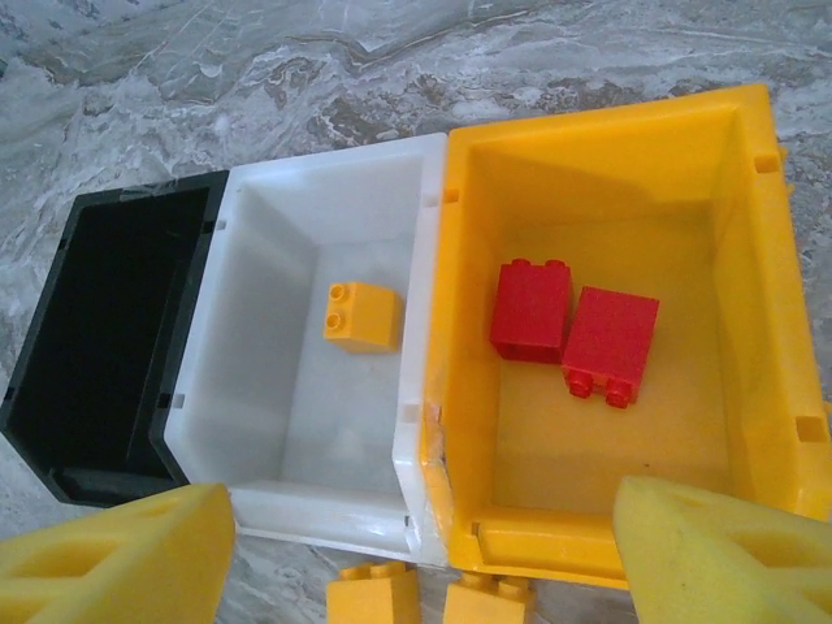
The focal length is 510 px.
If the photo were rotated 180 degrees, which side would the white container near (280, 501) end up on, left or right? Right
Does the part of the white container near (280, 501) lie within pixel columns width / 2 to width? No
